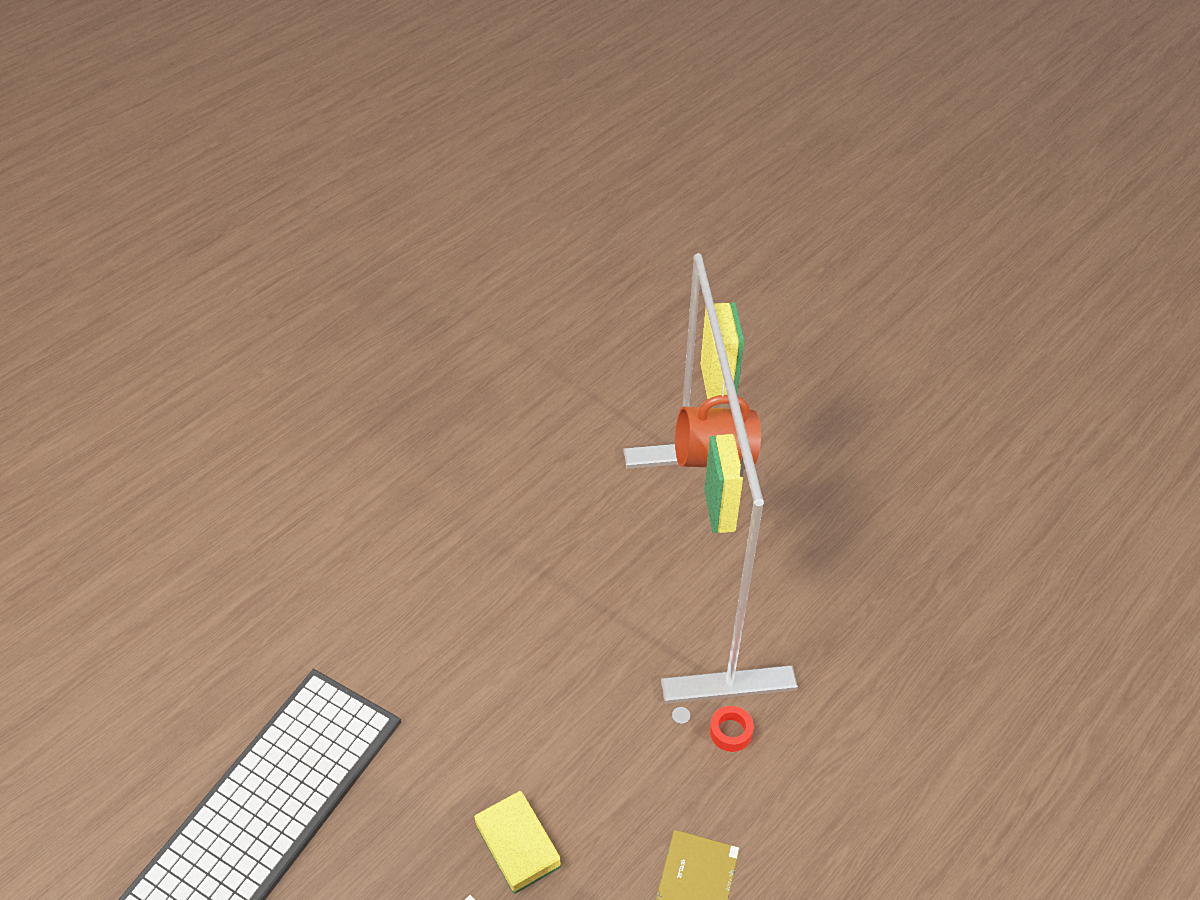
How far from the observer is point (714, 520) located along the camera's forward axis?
4.341 ft

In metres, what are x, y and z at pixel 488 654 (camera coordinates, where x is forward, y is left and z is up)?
(1.500, 0.137, -0.251)

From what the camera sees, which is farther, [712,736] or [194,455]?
[194,455]

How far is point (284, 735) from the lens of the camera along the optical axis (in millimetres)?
1412

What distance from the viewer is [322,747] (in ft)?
4.602

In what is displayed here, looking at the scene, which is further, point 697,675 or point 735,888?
point 697,675

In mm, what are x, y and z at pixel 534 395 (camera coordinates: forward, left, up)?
(1777, 95, 79)

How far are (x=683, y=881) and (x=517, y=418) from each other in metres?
0.850

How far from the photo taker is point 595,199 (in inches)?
81.31

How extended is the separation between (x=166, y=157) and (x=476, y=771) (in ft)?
4.275

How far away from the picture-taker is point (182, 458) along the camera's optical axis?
170.1 centimetres

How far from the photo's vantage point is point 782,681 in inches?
57.59

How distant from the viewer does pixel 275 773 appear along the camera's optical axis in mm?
1382

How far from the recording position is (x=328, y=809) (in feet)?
4.458

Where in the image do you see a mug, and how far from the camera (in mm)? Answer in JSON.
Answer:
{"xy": [709, 425], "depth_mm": 1360}

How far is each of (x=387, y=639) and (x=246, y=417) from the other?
43.9cm

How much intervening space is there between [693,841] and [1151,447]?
101.8 cm
